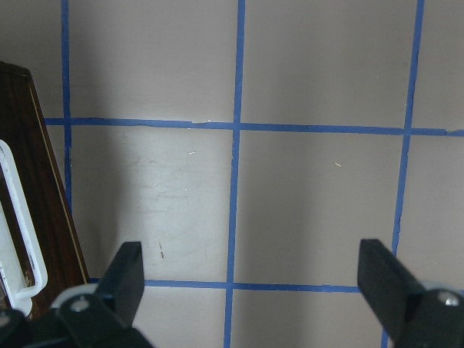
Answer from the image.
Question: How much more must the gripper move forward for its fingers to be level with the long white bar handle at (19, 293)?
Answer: 17.3cm

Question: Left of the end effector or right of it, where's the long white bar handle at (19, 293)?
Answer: left

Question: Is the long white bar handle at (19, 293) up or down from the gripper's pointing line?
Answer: down

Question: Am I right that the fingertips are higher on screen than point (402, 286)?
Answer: yes

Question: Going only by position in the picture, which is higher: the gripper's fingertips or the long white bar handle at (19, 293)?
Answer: the gripper's fingertips

